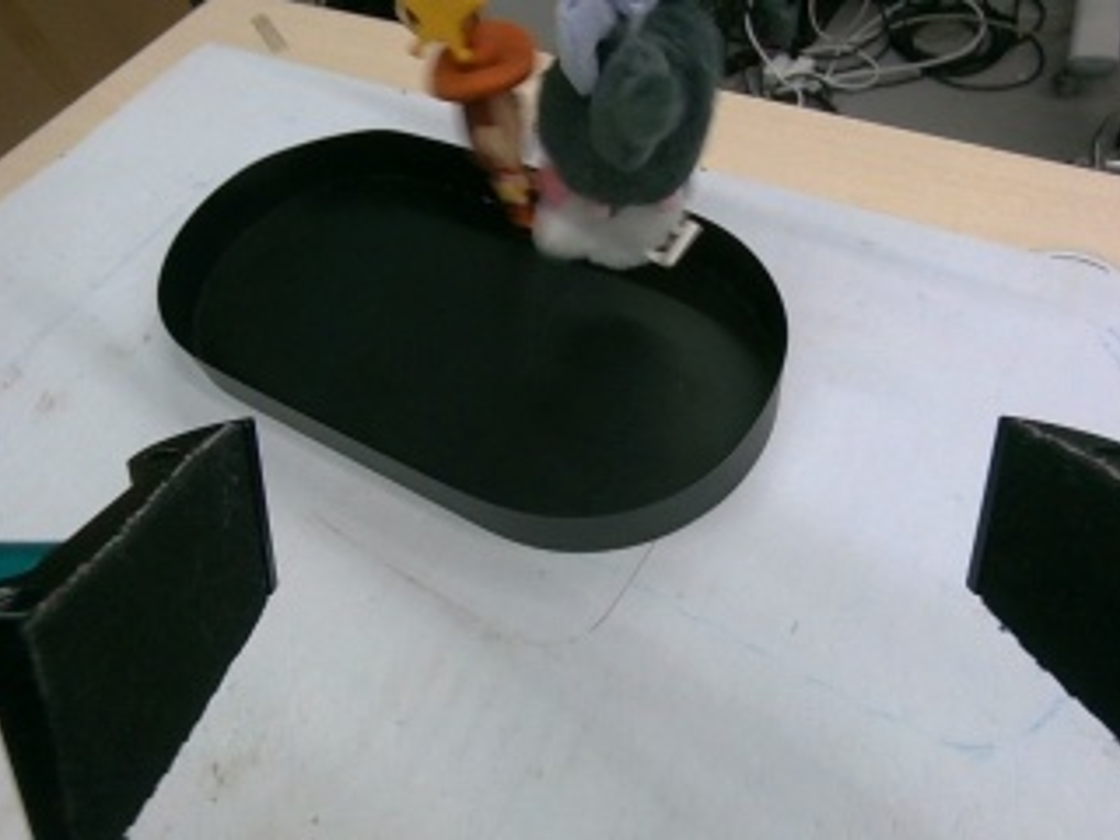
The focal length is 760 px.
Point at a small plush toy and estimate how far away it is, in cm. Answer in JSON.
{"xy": [635, 75], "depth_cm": 22.0}
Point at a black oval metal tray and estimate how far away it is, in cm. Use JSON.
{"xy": [547, 386], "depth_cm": 31.6}
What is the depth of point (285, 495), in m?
0.313
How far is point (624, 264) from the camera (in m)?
0.296
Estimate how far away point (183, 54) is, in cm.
57.6
